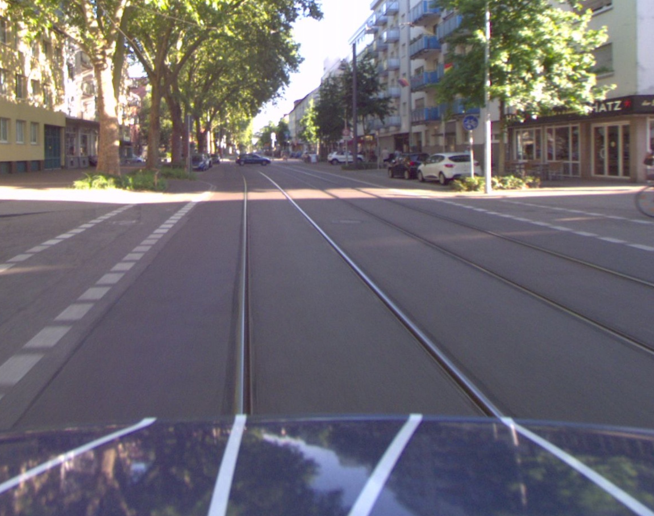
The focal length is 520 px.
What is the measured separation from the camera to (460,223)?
476 inches

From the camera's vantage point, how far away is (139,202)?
17.5m

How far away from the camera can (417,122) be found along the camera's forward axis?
42452 millimetres

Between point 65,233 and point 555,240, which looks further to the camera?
point 65,233

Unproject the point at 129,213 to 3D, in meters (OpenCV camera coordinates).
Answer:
(-5.62, -1.18, 13.94)

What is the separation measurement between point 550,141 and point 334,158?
31.7 m

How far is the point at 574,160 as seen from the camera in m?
25.7

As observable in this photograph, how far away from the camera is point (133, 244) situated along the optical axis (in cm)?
953

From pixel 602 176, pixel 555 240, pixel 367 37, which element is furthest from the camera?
pixel 367 37

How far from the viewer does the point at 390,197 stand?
1847 cm

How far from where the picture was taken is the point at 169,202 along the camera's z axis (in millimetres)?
17207

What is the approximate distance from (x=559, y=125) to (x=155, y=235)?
2239 cm

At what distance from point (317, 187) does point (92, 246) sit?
14894 millimetres

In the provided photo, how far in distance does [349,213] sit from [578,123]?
16.1 metres

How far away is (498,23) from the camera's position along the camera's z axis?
19.8 m

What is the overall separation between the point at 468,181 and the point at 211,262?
50.3ft

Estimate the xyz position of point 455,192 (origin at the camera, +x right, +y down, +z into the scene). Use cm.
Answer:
(485, -267, 2125)

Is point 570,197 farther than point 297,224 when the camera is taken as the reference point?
Yes

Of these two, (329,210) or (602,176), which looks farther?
(602,176)

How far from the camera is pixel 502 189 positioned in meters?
21.2

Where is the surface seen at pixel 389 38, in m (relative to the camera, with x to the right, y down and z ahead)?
(5.89, -21.03, 48.44)

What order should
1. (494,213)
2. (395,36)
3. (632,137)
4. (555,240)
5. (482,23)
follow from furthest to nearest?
(395,36)
(632,137)
(482,23)
(494,213)
(555,240)

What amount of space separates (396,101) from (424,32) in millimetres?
9372
